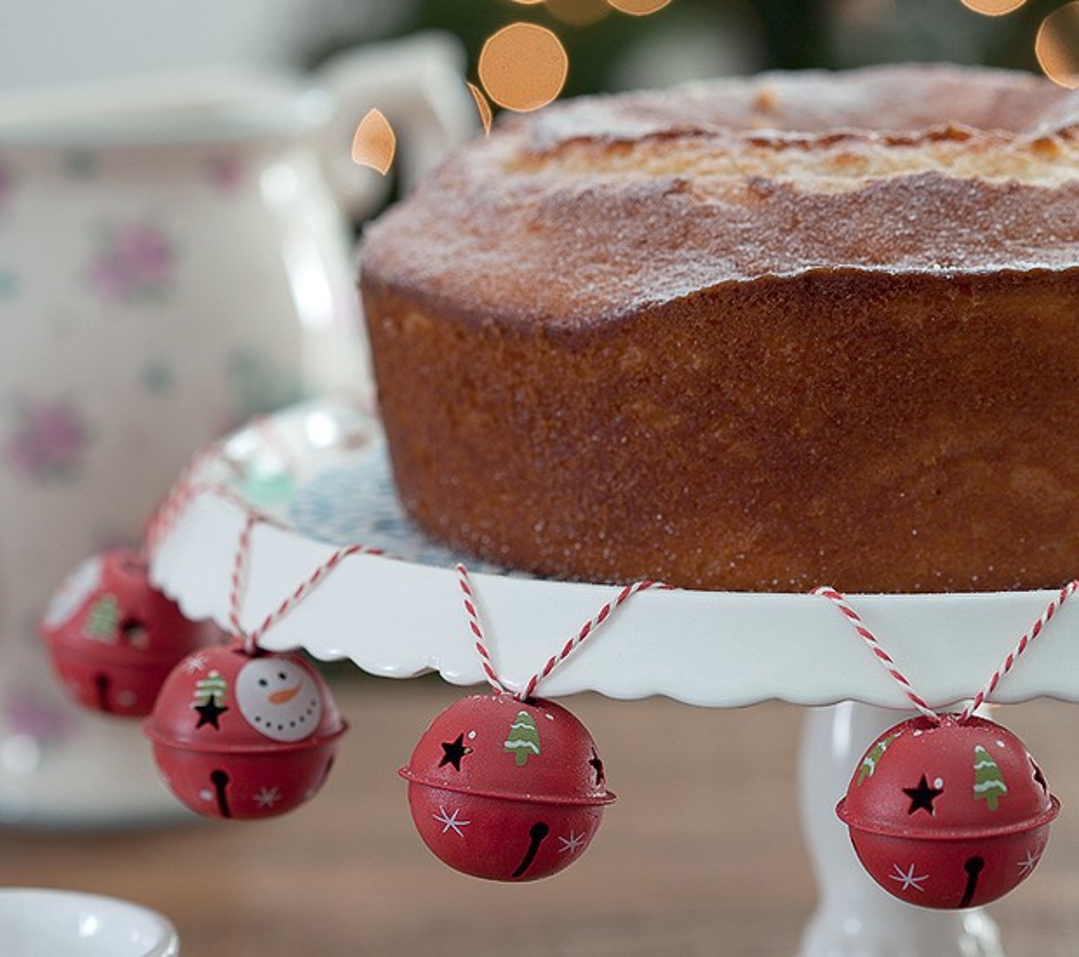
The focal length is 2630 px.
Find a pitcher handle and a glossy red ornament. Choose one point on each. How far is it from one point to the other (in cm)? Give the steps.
Pitcher handle: pixel (404, 103), depth ≈ 83.3 cm
Glossy red ornament: pixel (949, 811), depth ≈ 53.0 cm
Offset across the image ≈ 22.4 cm
Depth offset = 83.3 - 53.0 = 30.3 cm
Distance = √(offset across the image² + depth offset²) = √(22.4² + 30.3²) = 37.7 cm
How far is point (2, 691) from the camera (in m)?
0.829
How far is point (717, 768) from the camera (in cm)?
87.5
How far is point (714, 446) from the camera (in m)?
0.582
